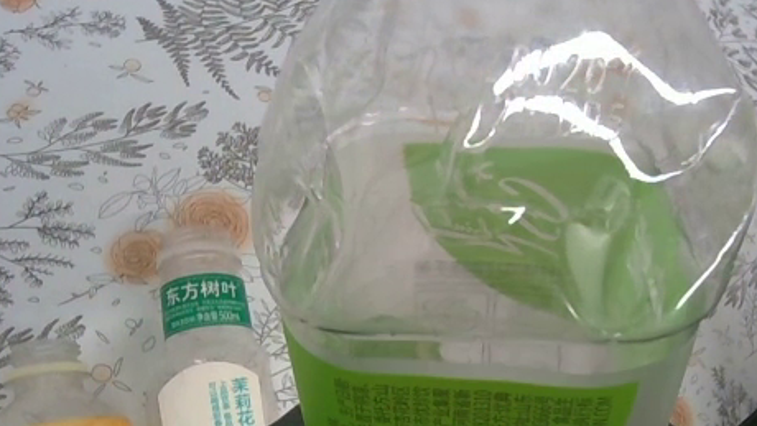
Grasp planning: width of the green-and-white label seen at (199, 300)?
~1.0 inches
